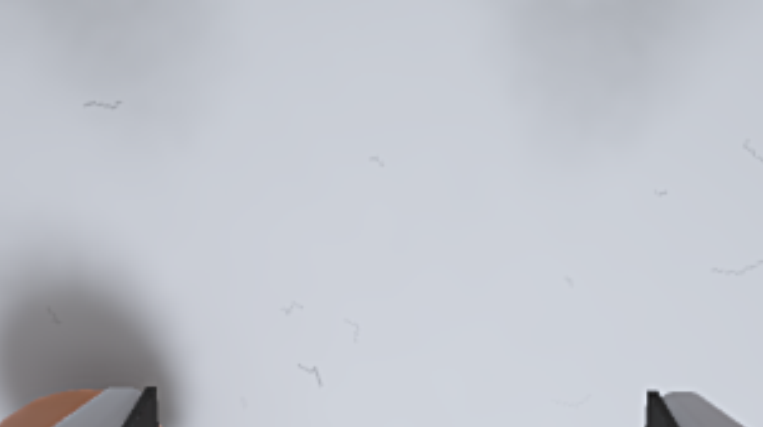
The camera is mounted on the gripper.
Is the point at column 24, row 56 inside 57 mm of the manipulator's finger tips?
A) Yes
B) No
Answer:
B
